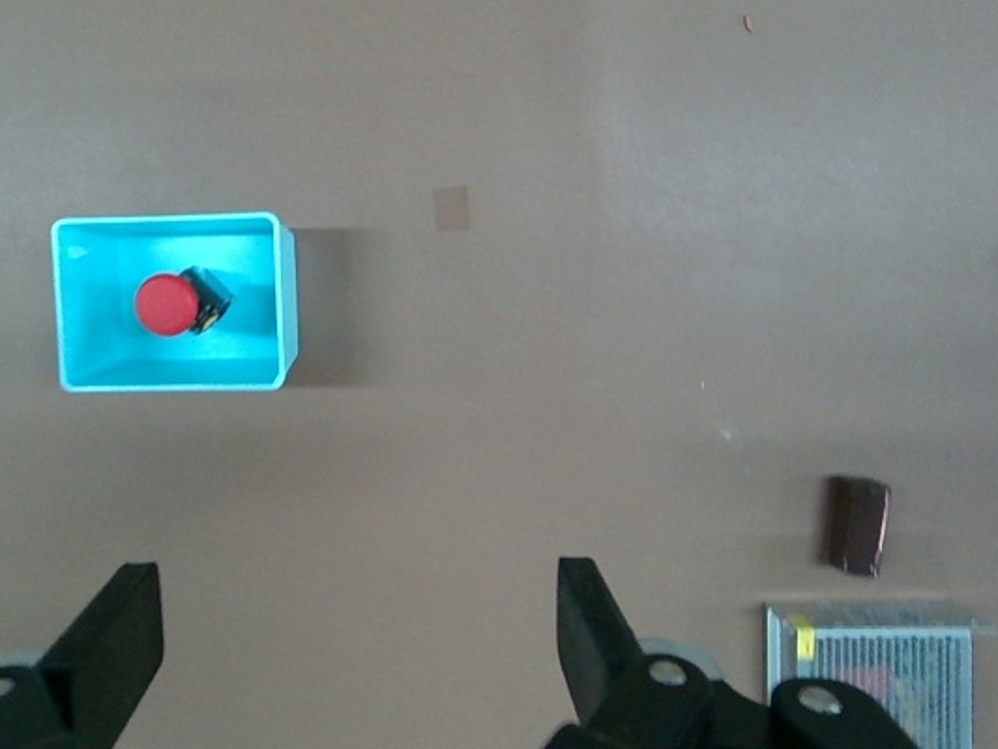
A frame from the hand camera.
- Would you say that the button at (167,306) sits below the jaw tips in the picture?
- No.
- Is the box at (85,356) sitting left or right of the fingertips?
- Left.
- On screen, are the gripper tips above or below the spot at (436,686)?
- Above.
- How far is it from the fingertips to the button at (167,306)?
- Approximately 12 in.
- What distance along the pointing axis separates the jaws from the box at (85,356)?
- Approximately 12 in.
